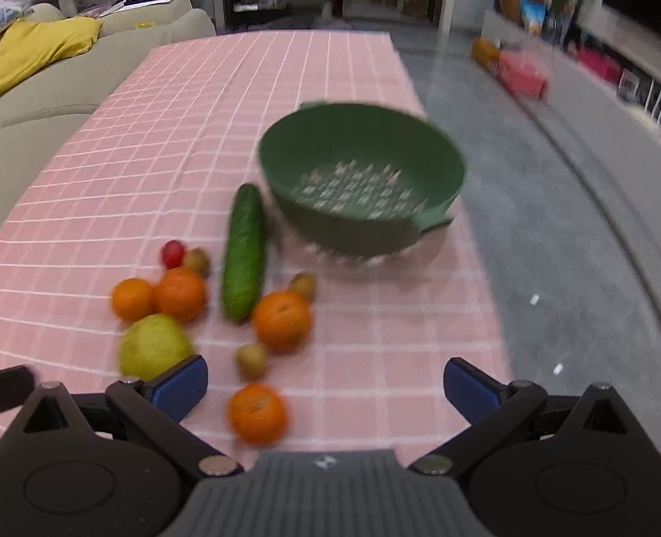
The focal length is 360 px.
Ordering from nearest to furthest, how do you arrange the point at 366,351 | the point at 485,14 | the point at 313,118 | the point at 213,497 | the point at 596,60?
the point at 213,497 → the point at 366,351 → the point at 313,118 → the point at 596,60 → the point at 485,14

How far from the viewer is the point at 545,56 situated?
1526 mm

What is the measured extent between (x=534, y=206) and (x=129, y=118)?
1141 millimetres

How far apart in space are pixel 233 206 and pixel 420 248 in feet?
0.626

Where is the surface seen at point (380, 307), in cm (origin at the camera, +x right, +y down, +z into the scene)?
(4.4, 3.4, 31.8)

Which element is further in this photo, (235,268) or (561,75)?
(561,75)

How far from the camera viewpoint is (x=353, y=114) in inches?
15.59

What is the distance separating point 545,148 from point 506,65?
2.367 ft

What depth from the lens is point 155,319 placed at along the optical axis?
236 mm

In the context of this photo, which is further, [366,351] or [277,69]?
[277,69]

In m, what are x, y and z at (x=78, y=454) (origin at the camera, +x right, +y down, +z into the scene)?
(-0.047, 0.035, 0.050)

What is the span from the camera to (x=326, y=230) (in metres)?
0.294

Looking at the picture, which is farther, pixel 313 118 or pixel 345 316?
pixel 313 118

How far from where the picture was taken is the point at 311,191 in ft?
1.337

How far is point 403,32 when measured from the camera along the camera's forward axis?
2.273 metres

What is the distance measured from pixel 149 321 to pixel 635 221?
1.576m

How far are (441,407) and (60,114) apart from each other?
0.917m

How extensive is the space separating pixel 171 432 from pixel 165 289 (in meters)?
0.235

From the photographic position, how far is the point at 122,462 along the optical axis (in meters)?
0.051

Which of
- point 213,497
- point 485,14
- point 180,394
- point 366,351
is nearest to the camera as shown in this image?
point 213,497

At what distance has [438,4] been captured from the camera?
2.335 m

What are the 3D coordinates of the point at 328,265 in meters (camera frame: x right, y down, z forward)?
(-0.002, -0.003, 0.345)

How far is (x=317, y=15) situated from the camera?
202.6 cm
